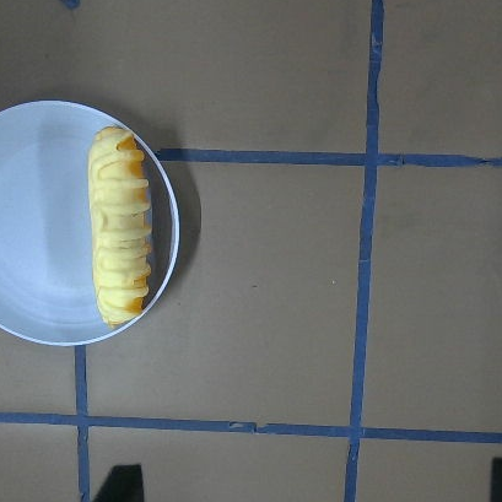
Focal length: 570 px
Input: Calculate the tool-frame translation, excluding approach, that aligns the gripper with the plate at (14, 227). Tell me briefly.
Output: Shift it 9.2 inches to the left and 2.2 inches up.
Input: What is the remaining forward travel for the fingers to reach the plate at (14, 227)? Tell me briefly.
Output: It's 13.2 inches.
